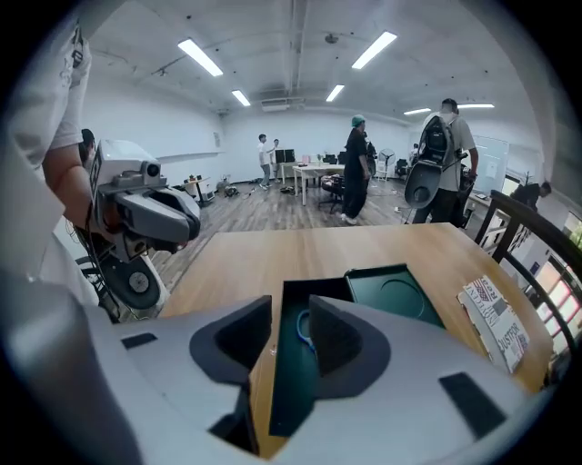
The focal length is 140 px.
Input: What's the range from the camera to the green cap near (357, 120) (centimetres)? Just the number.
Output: 143
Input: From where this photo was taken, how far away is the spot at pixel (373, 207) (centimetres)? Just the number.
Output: 262
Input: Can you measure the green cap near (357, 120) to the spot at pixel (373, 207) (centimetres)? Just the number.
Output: 175
